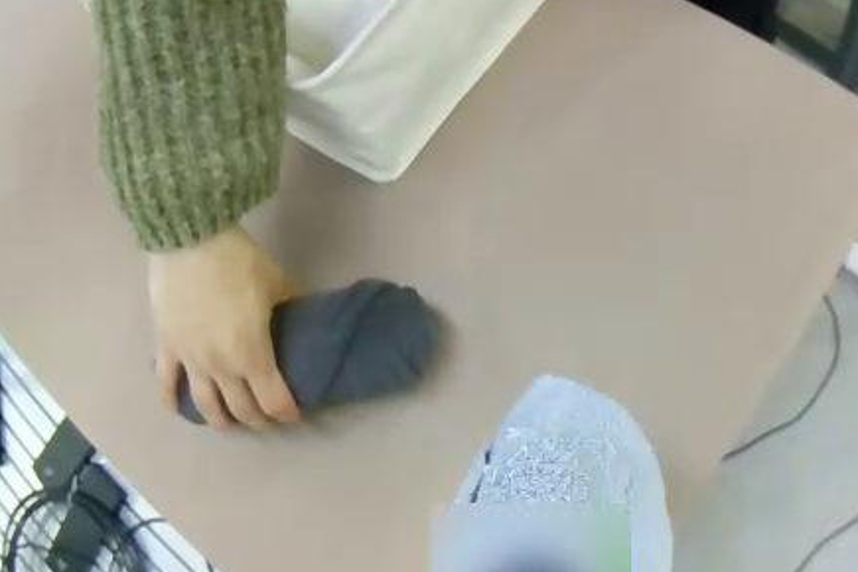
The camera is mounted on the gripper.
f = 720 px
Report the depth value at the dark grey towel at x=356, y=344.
Approximately 46.3 cm
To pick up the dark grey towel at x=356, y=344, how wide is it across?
Approximately 7.6 cm
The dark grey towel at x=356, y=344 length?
Approximately 11.2 cm
